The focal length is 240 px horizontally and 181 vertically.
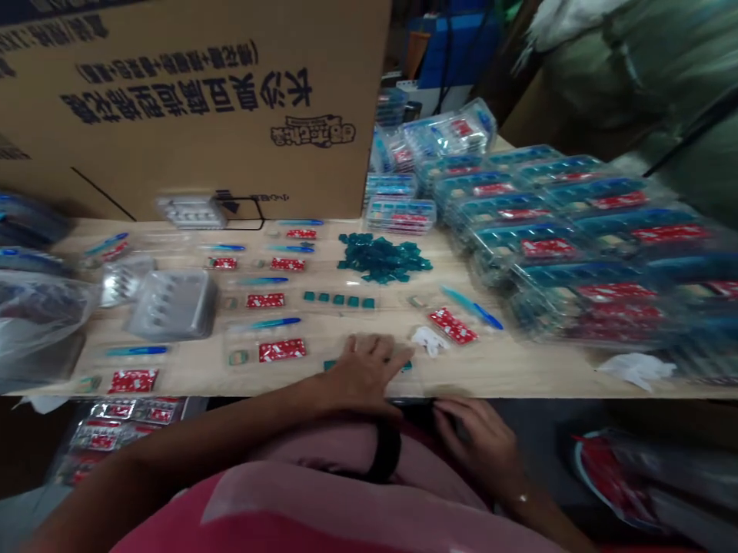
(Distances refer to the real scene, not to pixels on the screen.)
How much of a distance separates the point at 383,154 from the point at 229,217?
1.463 ft

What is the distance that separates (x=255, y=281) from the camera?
0.460 m

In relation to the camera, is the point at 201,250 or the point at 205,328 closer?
the point at 205,328

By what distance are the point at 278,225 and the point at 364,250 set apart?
241mm

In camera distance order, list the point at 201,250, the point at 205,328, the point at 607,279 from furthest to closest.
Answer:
the point at 201,250 > the point at 607,279 > the point at 205,328

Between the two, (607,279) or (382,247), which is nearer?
(607,279)

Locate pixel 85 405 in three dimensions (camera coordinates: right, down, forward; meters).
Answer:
(-1.202, 0.752, 0.763)

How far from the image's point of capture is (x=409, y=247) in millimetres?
570

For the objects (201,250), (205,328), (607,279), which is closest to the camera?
(205,328)

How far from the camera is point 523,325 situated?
458 millimetres

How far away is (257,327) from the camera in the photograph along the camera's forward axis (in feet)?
1.302

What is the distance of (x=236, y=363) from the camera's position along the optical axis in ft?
1.125

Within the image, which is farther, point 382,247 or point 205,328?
point 382,247

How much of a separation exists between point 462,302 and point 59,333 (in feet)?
2.195

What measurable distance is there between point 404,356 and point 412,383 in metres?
0.057

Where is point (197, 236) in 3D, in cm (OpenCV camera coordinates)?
(-43.0, -13.8, 53.3)

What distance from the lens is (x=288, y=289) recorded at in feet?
1.490

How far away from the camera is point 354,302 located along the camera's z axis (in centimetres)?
46.0

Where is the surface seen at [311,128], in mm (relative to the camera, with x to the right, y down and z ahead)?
(-95, -325, 395)

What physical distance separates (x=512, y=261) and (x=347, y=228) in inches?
13.10

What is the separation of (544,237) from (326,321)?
1.310 feet

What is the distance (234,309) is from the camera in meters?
0.414

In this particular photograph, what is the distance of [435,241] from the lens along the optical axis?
61.5 cm
